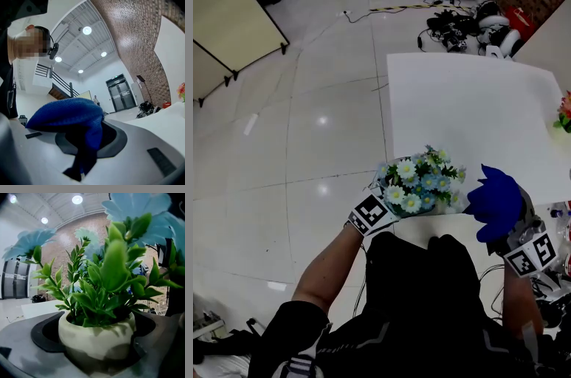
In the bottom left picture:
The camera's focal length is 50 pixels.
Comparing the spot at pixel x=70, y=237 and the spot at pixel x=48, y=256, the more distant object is the spot at pixel x=48, y=256.
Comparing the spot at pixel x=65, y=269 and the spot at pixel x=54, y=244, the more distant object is the spot at pixel x=54, y=244.
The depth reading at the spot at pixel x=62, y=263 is 7 feet.
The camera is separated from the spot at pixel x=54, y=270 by 7 feet.
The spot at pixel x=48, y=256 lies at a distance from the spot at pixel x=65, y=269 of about 6 feet.
